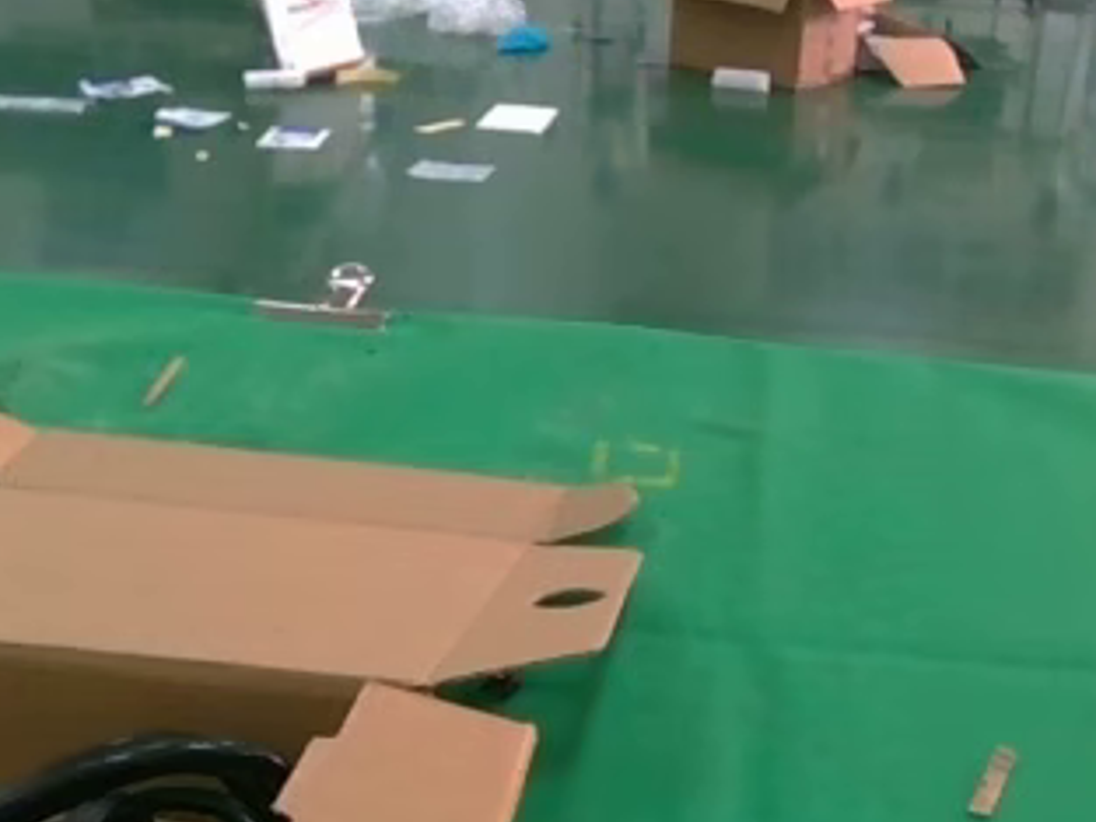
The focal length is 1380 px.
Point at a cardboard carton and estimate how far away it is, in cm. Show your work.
Pixel: (768, 15)
Edges: (673, 8), (858, 25)
Span in the image = √((858 − 673)² + (25 − 8)²) = 186 px
True span ≈ 56.0 cm
Distance from the camera = focal length × true span / span in the image = 1380 × 56.0 / 186 = 415.5 cm
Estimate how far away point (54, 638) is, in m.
0.402
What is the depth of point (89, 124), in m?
3.455
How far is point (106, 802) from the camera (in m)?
0.370
